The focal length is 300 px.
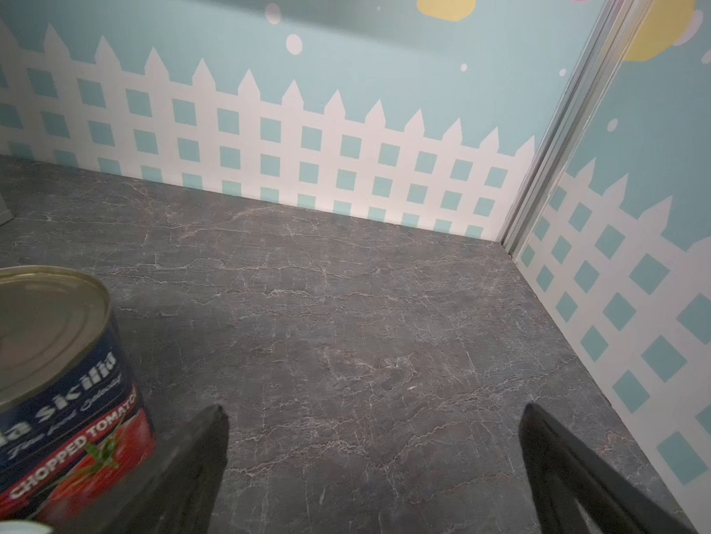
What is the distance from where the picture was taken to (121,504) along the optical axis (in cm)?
6.6

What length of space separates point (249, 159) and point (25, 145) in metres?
0.323

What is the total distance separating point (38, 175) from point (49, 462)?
0.440 m

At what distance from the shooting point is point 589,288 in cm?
36.2

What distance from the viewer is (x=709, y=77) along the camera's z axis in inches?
9.97

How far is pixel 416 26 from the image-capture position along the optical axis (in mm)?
371

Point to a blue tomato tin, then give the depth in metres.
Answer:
(46, 370), 0.113 metres

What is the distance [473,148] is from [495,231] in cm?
15.2

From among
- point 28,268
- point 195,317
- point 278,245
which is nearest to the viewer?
point 28,268

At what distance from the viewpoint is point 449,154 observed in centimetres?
45.5

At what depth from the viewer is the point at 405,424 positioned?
228 mm

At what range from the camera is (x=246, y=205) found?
43.9 centimetres

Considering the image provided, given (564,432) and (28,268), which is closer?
(564,432)

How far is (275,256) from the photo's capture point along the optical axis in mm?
360

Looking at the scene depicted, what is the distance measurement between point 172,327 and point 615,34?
22.88 inches

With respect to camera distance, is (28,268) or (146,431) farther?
(146,431)

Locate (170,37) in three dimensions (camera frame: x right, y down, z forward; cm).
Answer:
(-23.7, -27.6, 38.8)

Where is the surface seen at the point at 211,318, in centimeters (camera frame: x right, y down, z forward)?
(-12.7, 4.2, 27.5)
